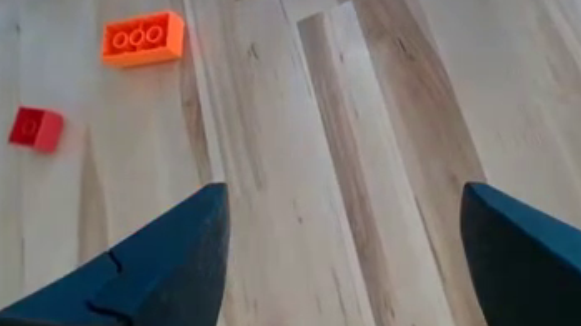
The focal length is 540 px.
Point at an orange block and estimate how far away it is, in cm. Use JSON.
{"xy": [140, 39], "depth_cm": 43.1}
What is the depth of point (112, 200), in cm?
41.3
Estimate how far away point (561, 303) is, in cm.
7.2
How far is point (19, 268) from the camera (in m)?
0.426
